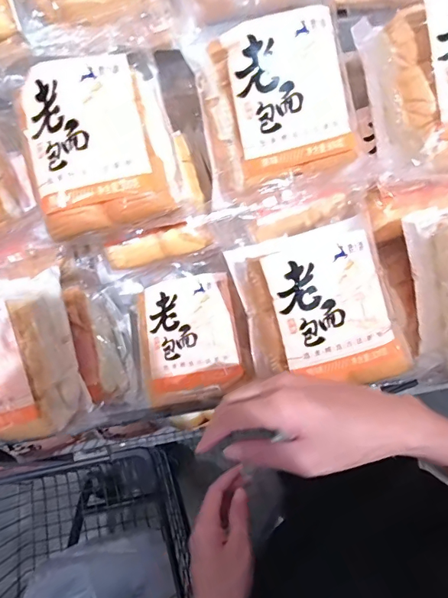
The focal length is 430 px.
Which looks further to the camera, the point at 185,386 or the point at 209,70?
the point at 185,386

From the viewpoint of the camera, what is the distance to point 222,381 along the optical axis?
53.4 centimetres

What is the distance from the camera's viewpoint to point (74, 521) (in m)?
0.942

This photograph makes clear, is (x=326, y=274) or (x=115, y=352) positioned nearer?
(x=326, y=274)

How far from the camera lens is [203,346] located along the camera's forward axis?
21.14 inches

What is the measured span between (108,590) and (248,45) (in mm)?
901

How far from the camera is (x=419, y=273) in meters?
0.500

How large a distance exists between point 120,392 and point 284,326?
287 mm

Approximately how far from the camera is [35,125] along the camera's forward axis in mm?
422

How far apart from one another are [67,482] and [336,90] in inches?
36.30

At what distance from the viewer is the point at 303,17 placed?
0.408m

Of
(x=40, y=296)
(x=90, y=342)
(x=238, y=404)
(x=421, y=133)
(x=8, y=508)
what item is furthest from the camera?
(x=8, y=508)

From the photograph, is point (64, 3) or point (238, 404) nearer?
point (238, 404)

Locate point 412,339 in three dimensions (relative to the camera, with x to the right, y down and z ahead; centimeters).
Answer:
(24.6, 5.2, 55.9)

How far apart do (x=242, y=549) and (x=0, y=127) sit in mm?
573

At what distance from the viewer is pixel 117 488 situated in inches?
38.03

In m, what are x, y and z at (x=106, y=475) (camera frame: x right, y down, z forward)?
(-0.265, 0.398, 0.967)

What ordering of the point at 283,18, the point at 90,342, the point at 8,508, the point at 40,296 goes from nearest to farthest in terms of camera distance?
the point at 283,18 < the point at 40,296 < the point at 90,342 < the point at 8,508

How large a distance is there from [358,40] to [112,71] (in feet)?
0.916

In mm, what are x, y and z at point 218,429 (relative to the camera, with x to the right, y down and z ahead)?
(-5, 106, 348)

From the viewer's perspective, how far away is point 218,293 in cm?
54.4

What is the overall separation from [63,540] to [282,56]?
1009mm

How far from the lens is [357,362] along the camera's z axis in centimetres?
43.9
